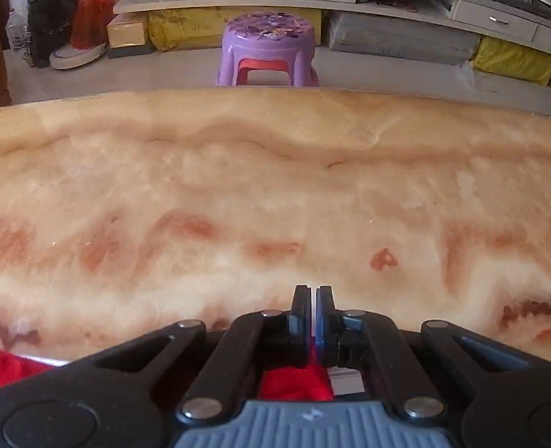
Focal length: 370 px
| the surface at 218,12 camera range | 1384 mm |
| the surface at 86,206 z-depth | 267 mm |
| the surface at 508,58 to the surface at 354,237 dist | 1852 mm |
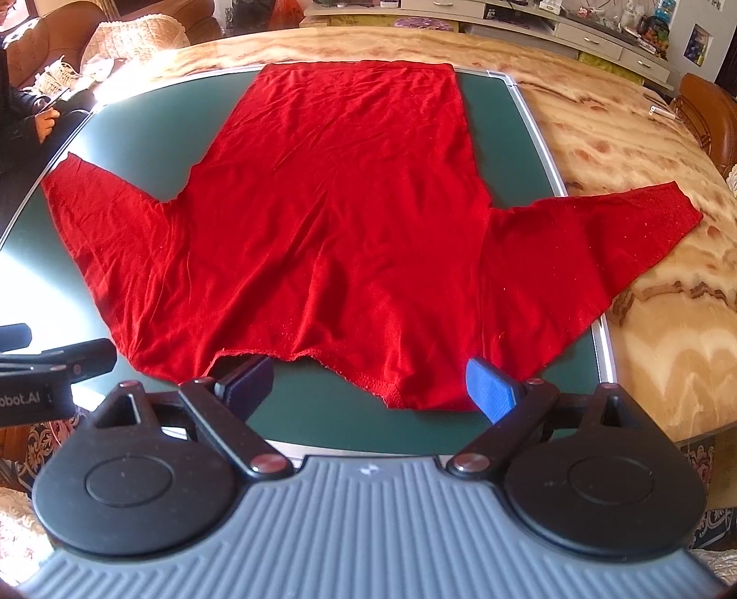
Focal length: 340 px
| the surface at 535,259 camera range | 295 mm |
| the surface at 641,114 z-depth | 519 mm |
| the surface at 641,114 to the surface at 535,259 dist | 622 mm |
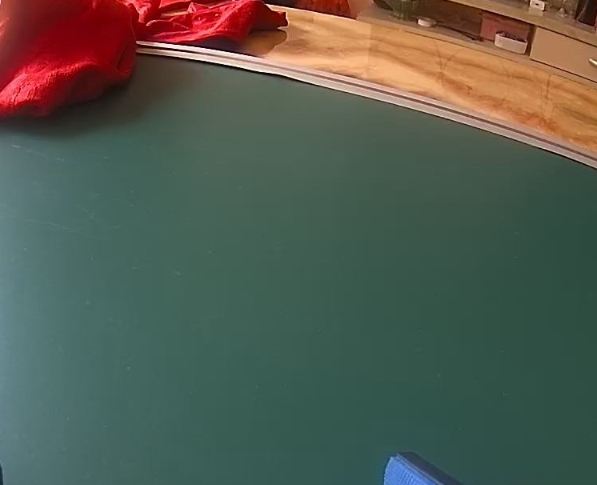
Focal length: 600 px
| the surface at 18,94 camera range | 329 mm |
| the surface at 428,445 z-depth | 168 mm |
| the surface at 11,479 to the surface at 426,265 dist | 178 mm |
